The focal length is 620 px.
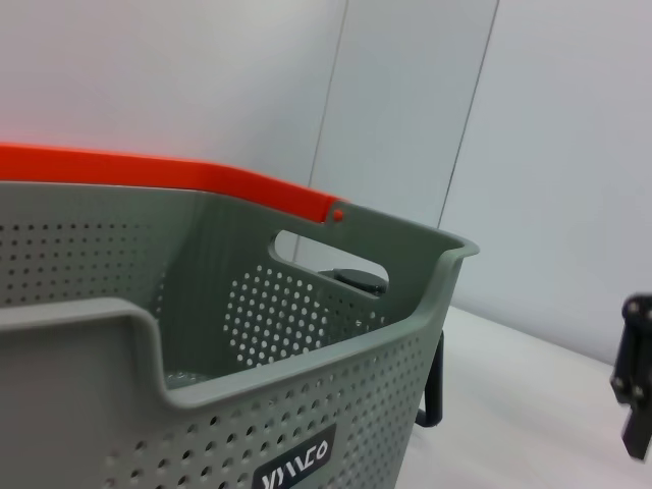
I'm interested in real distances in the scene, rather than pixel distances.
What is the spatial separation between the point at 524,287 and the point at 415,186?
23.2 centimetres

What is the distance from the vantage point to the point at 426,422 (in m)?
0.515

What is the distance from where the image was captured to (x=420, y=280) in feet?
1.415

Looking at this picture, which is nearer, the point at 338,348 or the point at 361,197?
the point at 338,348

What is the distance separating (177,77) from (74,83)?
0.088 metres

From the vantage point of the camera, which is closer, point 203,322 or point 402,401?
point 402,401

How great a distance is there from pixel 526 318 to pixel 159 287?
61.4 centimetres

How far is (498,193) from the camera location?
935 millimetres

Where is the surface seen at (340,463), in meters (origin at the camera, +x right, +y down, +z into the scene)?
(0.011, 0.108, 0.313)

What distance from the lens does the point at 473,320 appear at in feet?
3.012

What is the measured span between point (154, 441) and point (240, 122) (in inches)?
15.56

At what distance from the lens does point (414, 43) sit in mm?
754

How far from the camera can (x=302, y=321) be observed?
1.630 feet

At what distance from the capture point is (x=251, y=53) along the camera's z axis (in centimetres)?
54.1

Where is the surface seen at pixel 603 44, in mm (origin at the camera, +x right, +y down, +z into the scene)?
(381, -275, 839)

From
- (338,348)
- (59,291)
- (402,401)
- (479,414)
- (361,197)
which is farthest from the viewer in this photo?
(361,197)

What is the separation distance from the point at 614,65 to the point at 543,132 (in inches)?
4.81

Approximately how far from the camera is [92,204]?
443 mm

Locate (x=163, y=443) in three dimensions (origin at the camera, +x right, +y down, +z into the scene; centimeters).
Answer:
(-5.1, 6.4, 20.6)

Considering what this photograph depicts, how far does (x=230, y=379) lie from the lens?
8.68 inches

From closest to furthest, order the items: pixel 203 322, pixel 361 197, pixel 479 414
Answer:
1. pixel 203 322
2. pixel 479 414
3. pixel 361 197

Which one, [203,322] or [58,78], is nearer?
[58,78]

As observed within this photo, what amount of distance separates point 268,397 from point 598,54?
0.788 m
